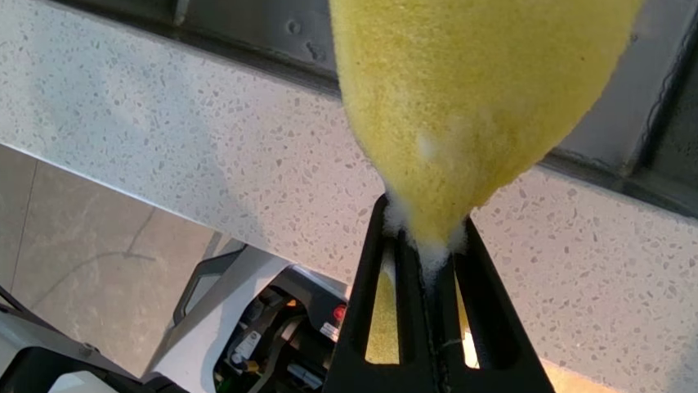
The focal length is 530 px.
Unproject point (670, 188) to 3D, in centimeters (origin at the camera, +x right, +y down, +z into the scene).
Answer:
(23.2, -0.6, 36.8)

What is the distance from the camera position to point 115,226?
4.780ft

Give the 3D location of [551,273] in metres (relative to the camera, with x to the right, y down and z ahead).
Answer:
(0.113, 0.042, 0.285)

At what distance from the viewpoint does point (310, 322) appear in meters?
1.051

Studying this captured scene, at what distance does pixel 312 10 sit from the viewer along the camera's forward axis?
0.543 m

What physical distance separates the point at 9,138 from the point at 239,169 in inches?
6.91

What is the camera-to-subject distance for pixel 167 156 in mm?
343

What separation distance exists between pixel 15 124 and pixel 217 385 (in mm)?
833

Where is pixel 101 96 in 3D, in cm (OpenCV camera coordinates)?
(-16.3, -6.6, 35.3)

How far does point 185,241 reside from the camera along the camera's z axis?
55.29 inches

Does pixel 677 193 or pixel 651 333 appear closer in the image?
pixel 651 333

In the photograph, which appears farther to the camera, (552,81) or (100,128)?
(100,128)

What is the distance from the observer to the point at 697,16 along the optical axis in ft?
1.483

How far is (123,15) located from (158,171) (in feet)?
0.735

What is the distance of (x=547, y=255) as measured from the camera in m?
0.285

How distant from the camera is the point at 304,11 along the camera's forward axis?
0.544 metres

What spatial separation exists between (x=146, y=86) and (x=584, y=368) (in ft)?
1.039

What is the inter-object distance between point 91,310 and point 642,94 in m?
1.475

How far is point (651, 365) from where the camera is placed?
27.4 cm

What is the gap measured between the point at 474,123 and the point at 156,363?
118.0cm

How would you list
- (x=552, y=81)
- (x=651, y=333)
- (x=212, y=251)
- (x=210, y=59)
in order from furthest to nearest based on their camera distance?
(x=212, y=251)
(x=210, y=59)
(x=651, y=333)
(x=552, y=81)

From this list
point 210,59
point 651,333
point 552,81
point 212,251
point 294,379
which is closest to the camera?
point 552,81

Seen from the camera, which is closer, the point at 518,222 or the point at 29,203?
the point at 518,222
